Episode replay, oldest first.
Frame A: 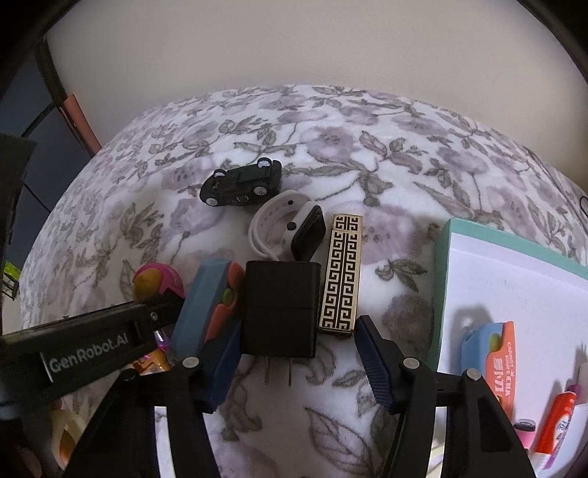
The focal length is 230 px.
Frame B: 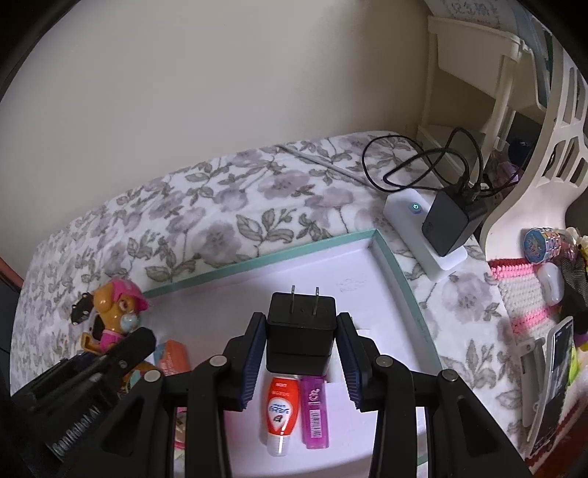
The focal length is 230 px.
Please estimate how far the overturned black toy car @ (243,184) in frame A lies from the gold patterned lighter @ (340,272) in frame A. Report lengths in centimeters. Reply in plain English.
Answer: The distance of the overturned black toy car @ (243,184) in frame A from the gold patterned lighter @ (340,272) in frame A is about 10.2 centimetres.
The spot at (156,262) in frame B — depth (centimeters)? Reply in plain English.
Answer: The camera is separated from the spot at (156,262) in frame B by 27.3 centimetres.
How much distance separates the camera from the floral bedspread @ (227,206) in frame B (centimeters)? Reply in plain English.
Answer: The depth of the floral bedspread @ (227,206) in frame B is 30.8 centimetres.
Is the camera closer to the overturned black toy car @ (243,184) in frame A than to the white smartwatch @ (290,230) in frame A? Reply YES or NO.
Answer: NO
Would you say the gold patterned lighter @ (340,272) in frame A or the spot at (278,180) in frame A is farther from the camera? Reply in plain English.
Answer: When the gold patterned lighter @ (340,272) in frame A and the spot at (278,180) in frame A are compared by camera distance, the farther is the spot at (278,180) in frame A.
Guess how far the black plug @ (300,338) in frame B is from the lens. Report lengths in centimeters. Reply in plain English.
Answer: The camera depth at the black plug @ (300,338) in frame B is 11.4 centimetres.
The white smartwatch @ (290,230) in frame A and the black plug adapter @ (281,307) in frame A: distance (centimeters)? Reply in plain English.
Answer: In the real scene, the white smartwatch @ (290,230) in frame A and the black plug adapter @ (281,307) in frame A are separated by 4.4 centimetres, point to point.
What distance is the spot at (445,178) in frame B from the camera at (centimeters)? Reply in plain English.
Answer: Relative to the camera, the spot at (445,178) in frame B sits at a depth of 31.8 centimetres.
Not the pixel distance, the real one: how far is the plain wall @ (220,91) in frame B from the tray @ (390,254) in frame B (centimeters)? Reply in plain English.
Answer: A straight line from the plain wall @ (220,91) in frame B to the tray @ (390,254) in frame B would be 37.6 centimetres long.
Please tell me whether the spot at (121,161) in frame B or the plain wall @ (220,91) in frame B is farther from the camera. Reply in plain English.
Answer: Out of the spot at (121,161) in frame B and the plain wall @ (220,91) in frame B, the one further from the camera is the spot at (121,161) in frame B.
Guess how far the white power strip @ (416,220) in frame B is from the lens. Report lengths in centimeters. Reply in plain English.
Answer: The range from the camera to the white power strip @ (416,220) in frame B is 22.5 centimetres.
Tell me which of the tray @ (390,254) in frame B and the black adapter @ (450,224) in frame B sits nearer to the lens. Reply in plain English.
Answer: Measured from the camera, the closer of the tray @ (390,254) in frame B and the black adapter @ (450,224) in frame B is the black adapter.
